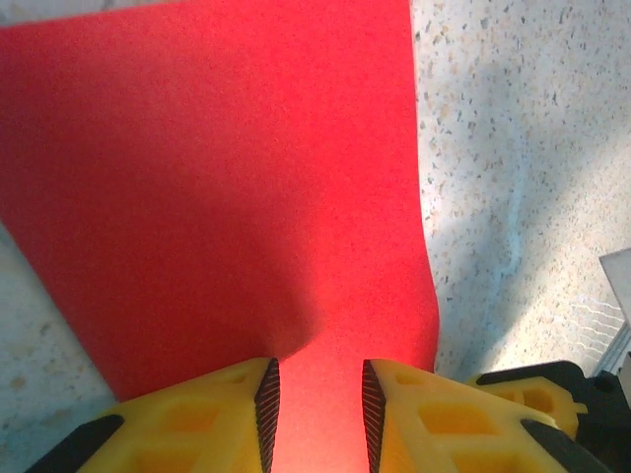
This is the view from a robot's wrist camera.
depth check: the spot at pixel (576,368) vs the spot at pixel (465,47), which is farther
The spot at pixel (576,368).
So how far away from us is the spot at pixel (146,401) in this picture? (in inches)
Approximately 2.7 inches.
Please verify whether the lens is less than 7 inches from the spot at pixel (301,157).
Yep.
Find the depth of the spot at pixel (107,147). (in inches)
Approximately 2.4 inches.
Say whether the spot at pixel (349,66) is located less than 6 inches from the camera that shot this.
Yep.
